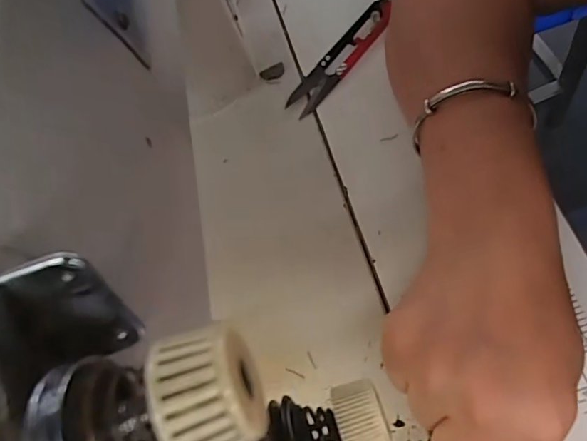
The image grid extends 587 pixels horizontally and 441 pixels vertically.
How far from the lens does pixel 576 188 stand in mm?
528

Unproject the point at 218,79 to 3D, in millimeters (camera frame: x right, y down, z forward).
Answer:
(-48, -91, 332)

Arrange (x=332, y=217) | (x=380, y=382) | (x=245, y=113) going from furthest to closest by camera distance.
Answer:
(x=245, y=113) → (x=332, y=217) → (x=380, y=382)

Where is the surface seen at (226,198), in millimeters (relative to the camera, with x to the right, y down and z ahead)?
(-41, -14, 317)

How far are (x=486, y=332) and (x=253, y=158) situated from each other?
0.640ft

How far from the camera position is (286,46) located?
0.36 meters

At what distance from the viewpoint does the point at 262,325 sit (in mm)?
281

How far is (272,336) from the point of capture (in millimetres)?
278

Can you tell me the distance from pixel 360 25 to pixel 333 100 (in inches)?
2.50

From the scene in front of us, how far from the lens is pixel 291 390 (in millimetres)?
263

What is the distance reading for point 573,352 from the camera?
184mm

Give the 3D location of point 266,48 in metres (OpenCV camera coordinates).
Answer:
(-0.019, -0.123, 0.362)

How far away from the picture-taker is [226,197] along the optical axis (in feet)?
1.04

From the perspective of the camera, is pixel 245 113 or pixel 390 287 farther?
pixel 245 113

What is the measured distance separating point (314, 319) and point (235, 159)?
11.8 centimetres

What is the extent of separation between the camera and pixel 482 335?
7.28 inches

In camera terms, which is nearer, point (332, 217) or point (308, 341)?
point (308, 341)

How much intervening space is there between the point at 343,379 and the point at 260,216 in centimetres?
11.0

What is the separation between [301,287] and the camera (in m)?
0.29

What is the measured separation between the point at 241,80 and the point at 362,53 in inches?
3.33

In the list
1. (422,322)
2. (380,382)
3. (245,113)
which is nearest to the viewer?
(422,322)

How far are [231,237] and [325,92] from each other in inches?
4.57

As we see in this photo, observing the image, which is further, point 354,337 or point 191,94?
point 191,94
